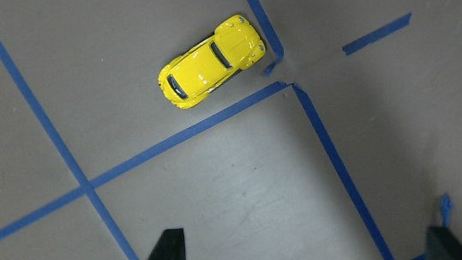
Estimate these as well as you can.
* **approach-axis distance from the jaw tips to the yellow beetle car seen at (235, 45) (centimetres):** 21.1
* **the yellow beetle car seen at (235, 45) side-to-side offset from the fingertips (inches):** left 2.0
